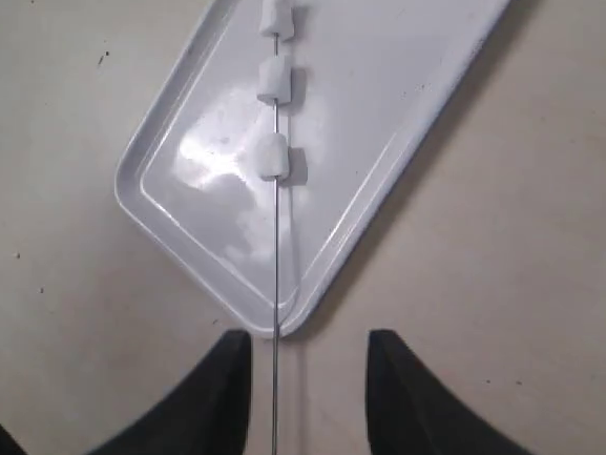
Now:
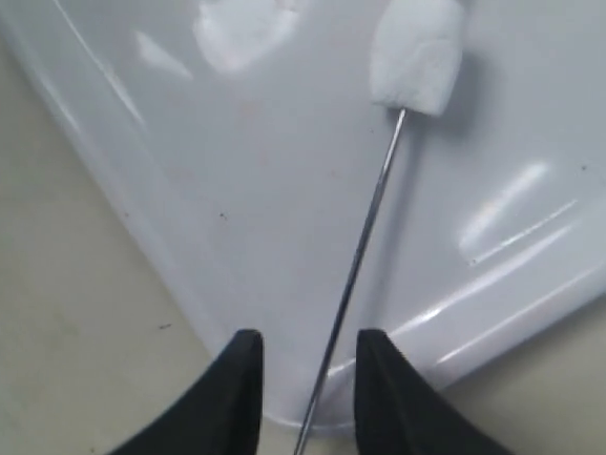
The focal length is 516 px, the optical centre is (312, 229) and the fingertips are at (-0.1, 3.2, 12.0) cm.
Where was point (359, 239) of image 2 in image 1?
[275, 239]
